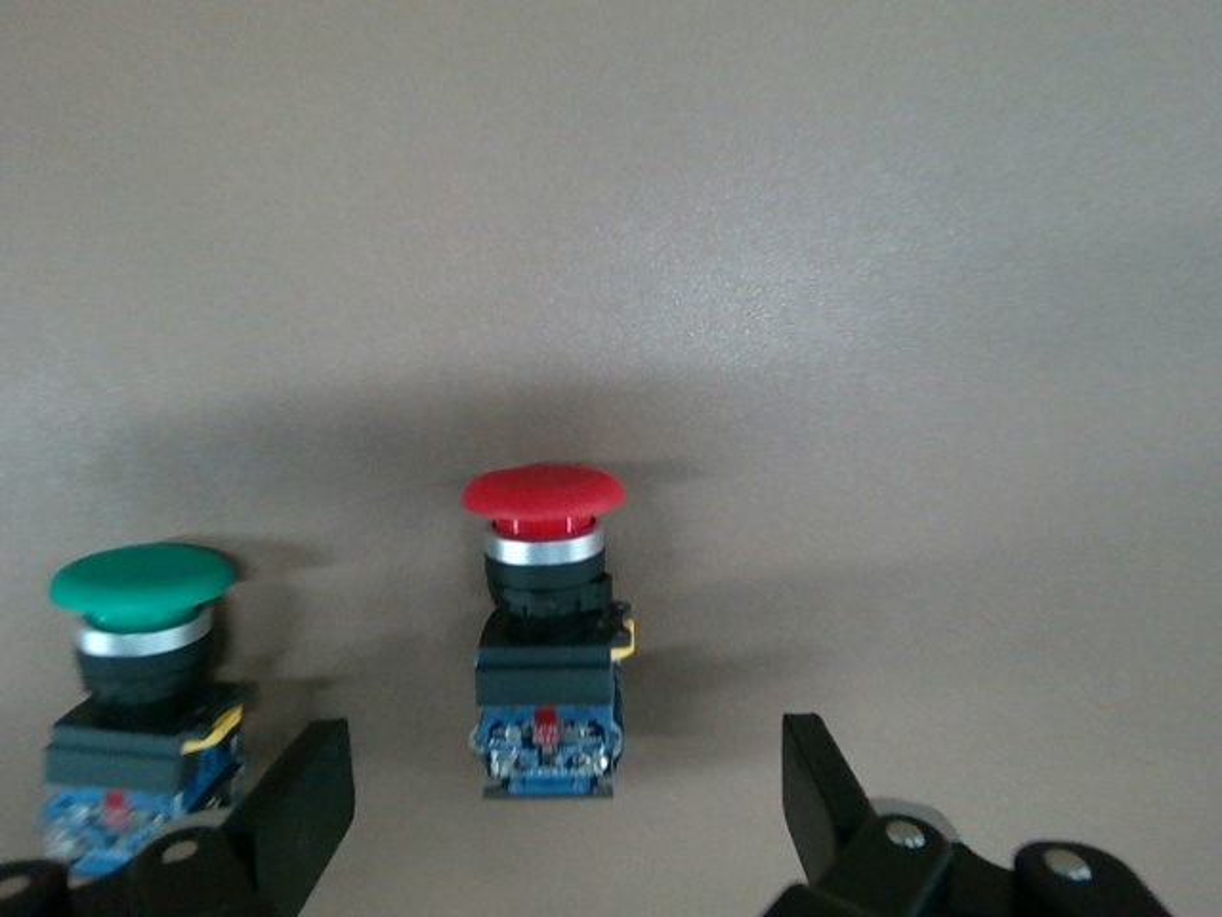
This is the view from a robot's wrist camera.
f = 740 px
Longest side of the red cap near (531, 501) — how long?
38 mm

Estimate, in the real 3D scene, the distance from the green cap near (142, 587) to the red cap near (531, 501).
98 mm

